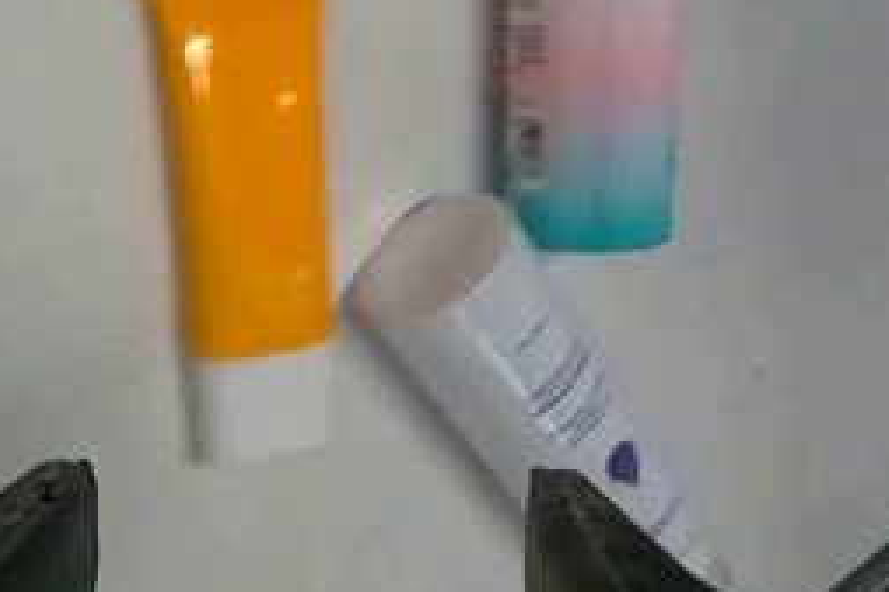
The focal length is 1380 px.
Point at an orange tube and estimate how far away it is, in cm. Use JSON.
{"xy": [236, 15], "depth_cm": 30.5}
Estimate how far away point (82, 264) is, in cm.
30.7
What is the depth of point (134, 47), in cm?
30.3
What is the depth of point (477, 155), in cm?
37.1
